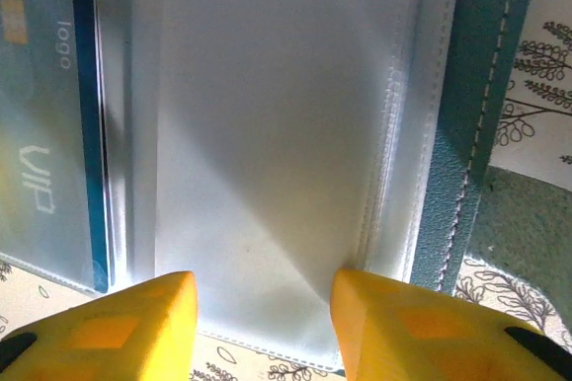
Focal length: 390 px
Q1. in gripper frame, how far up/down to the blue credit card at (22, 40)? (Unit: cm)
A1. 5.4 centimetres up.

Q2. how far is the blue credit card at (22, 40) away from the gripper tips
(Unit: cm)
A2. About 9.0 centimetres.

